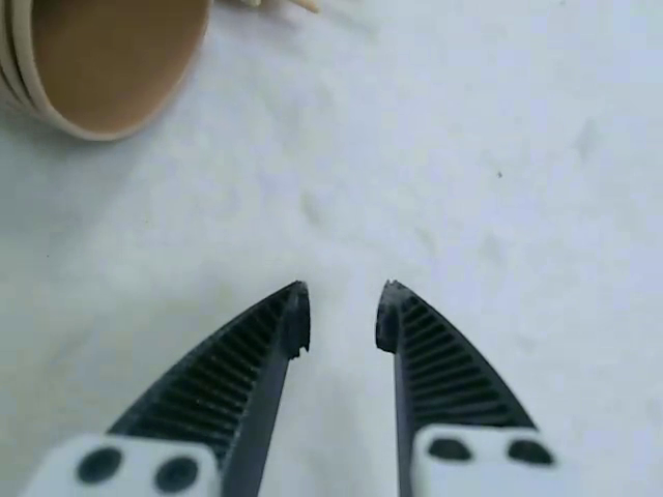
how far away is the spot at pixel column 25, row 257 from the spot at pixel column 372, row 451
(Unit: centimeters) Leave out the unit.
14.7
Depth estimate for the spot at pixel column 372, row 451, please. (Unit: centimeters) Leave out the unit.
16.7
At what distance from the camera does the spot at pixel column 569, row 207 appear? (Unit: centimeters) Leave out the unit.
19.2
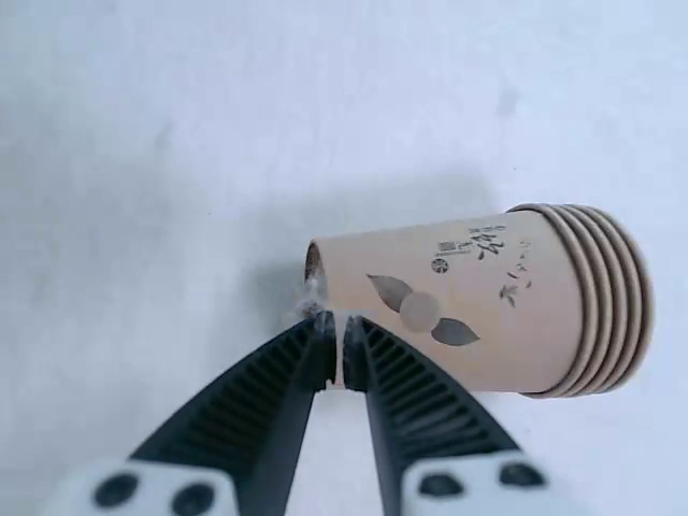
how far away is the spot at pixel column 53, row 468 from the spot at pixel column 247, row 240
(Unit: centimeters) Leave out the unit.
10.6
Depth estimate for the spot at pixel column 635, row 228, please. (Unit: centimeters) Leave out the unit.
27.4
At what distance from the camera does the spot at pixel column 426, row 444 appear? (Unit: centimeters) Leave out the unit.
8.6
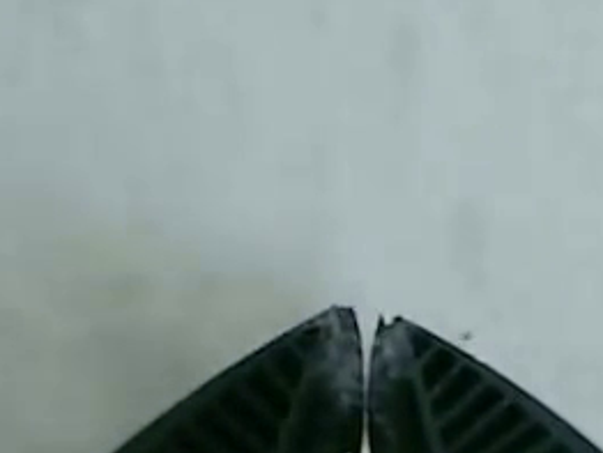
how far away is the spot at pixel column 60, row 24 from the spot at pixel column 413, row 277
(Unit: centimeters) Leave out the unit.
5.9
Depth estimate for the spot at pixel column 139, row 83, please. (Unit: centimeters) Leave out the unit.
14.6
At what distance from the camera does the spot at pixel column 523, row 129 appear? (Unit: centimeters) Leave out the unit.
14.8
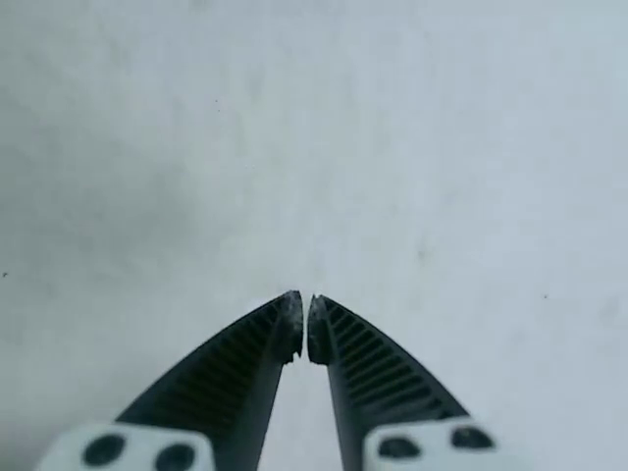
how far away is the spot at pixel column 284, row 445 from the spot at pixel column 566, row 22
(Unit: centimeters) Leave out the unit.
25.4
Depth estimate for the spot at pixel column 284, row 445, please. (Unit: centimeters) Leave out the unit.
20.2
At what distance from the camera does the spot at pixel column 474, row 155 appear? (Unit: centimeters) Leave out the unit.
22.2
